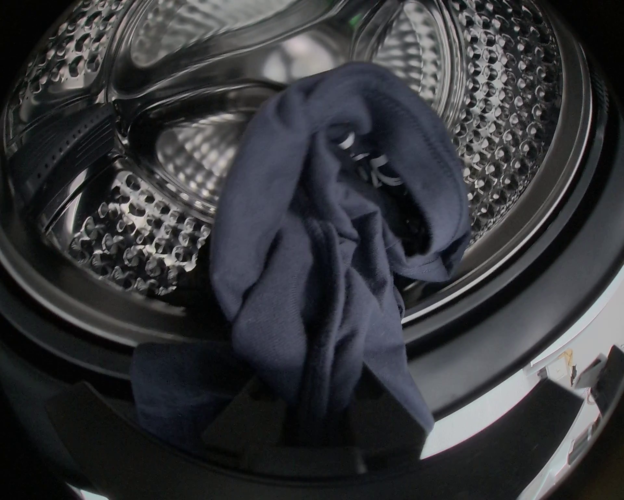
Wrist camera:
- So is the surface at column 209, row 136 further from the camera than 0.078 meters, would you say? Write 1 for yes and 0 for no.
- 1
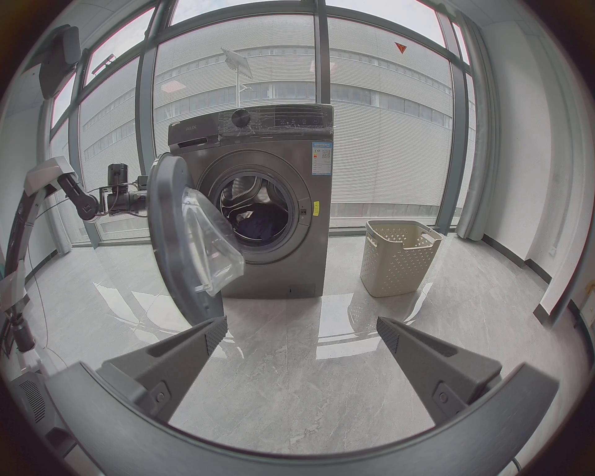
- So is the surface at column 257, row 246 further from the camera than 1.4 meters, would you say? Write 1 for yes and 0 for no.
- 0
